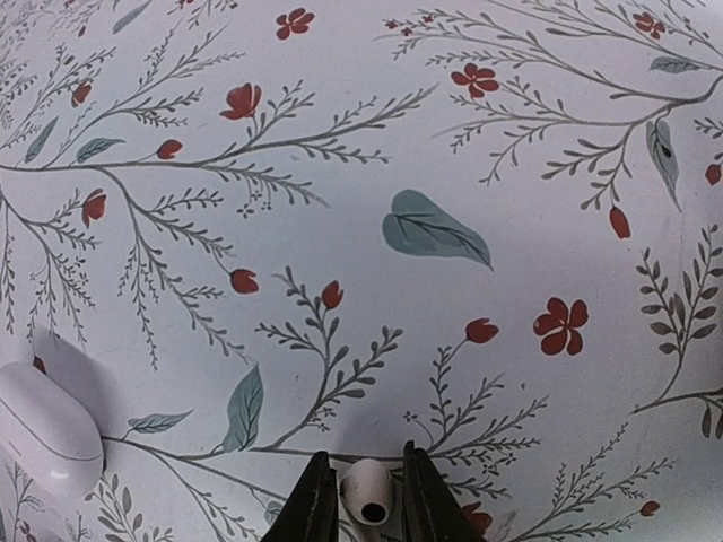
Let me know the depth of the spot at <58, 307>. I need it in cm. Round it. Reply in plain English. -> Looks like 12 centimeters.
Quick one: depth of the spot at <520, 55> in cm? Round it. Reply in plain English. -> Close to 11 centimeters.
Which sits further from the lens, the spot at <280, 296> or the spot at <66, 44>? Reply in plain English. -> The spot at <66, 44> is farther.
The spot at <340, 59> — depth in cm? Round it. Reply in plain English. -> About 12 centimeters.
